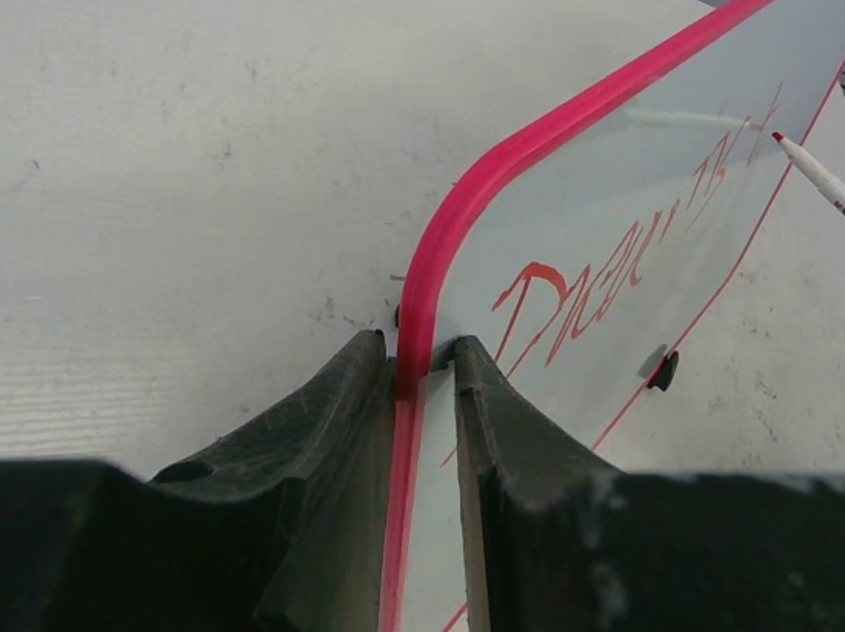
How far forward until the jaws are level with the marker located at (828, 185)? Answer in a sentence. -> The along-axis distance from the fingertips to the marker located at (828, 185) works out to 15.0 cm.
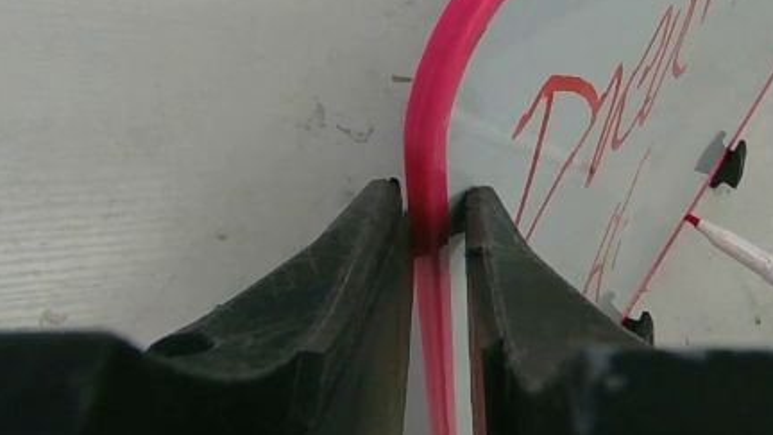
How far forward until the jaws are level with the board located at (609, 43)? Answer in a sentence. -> The along-axis distance from the fingertips to the board works out to 4.5 cm.
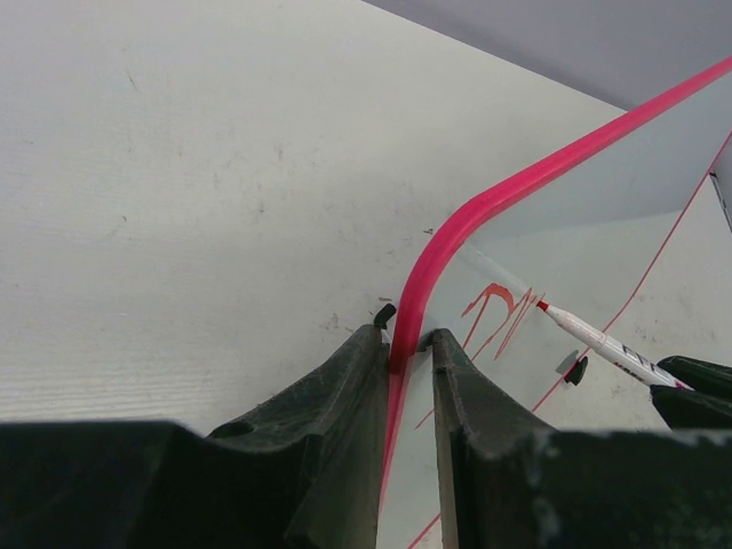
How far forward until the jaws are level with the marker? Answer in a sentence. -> The along-axis distance from the fingertips to the marker works out to 4.0 cm.
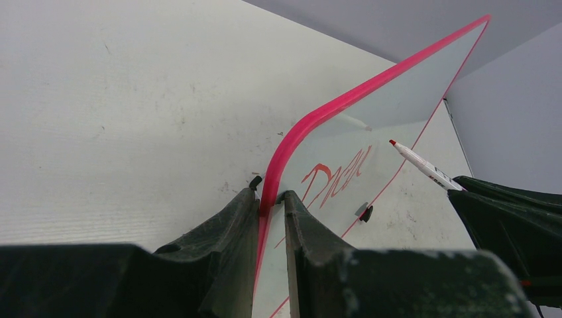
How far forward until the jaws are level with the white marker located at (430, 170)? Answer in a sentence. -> The along-axis distance from the fingertips to the white marker located at (430, 170) works out to 6.7 cm.
